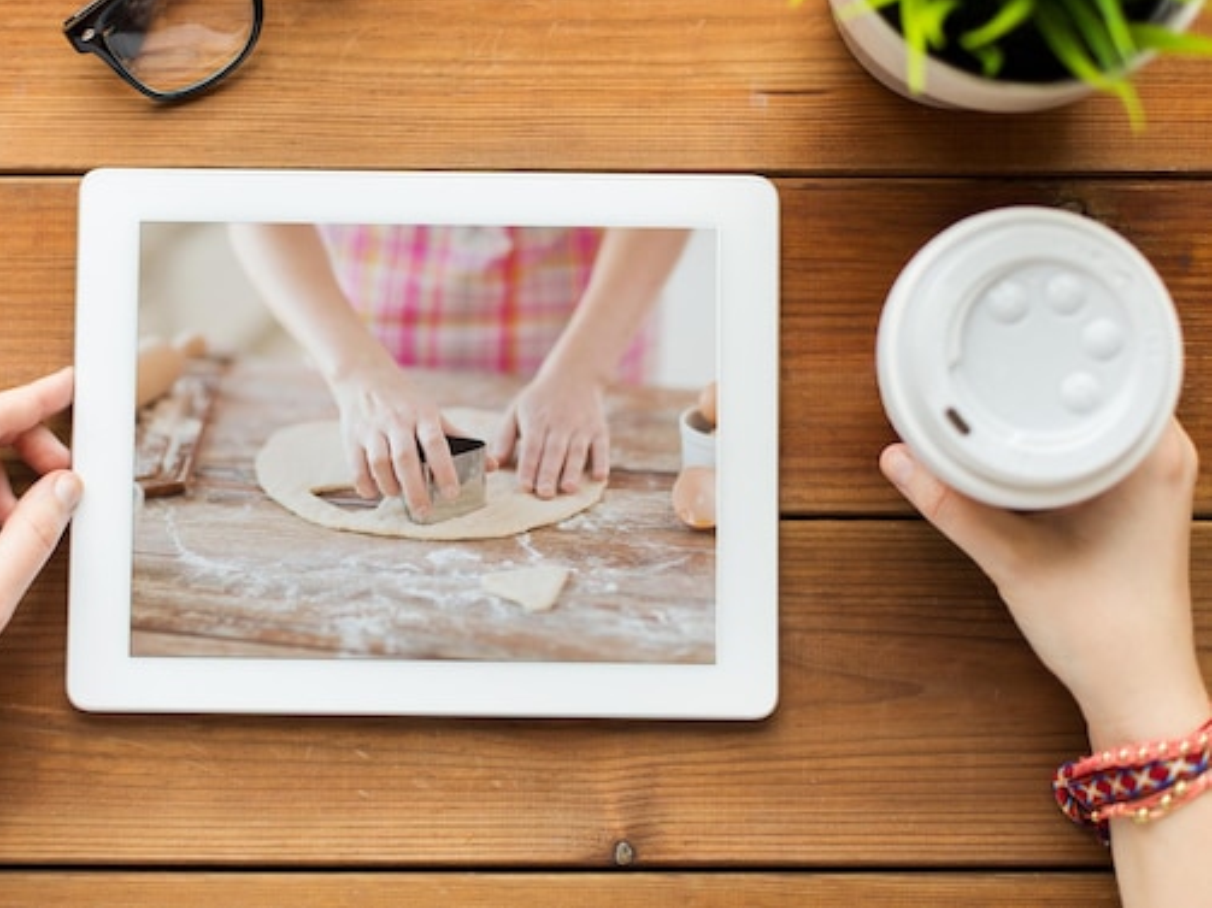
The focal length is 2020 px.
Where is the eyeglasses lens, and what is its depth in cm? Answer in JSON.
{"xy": [184, 25], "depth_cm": 68.0}
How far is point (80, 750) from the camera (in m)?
0.675
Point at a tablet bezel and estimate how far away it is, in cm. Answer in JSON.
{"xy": [427, 680], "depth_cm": 66.9}
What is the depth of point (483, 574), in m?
0.671
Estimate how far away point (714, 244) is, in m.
0.677
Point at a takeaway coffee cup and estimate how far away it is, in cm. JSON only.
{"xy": [1030, 357], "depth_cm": 61.7}
